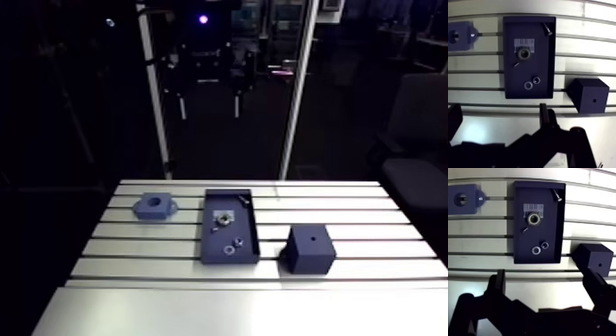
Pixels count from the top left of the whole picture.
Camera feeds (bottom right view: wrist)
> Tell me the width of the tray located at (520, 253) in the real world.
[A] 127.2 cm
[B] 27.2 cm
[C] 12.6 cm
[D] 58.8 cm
C
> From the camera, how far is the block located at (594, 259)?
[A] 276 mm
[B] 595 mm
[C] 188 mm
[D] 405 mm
D
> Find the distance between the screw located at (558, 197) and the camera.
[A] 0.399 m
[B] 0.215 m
A
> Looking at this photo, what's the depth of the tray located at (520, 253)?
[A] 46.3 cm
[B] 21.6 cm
A
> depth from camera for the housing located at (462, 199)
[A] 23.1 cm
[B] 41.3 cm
B
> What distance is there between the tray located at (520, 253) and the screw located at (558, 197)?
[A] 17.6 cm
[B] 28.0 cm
A
